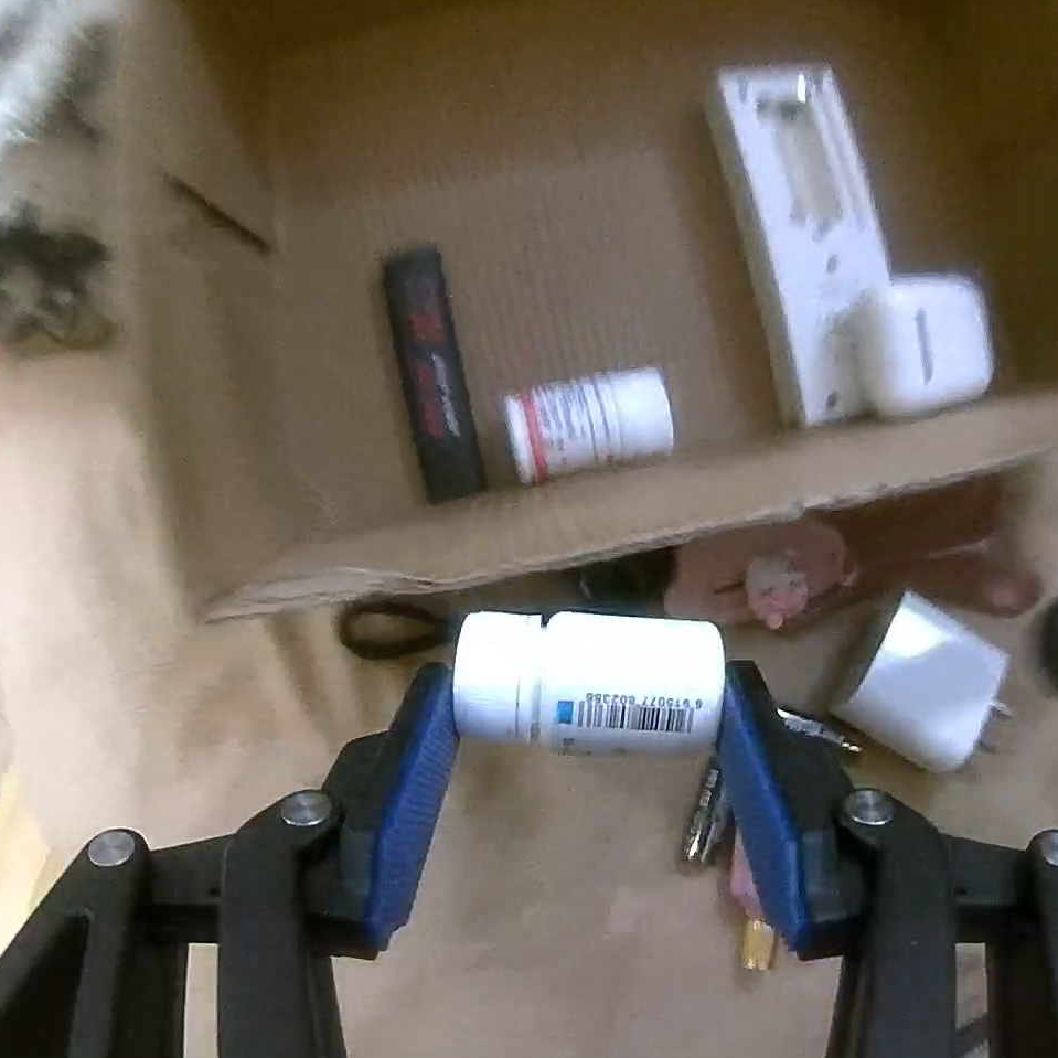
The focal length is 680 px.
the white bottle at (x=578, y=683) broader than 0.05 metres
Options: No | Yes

No

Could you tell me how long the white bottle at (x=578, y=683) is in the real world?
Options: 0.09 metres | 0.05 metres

0.05 metres

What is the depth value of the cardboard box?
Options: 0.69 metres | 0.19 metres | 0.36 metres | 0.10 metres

0.19 metres

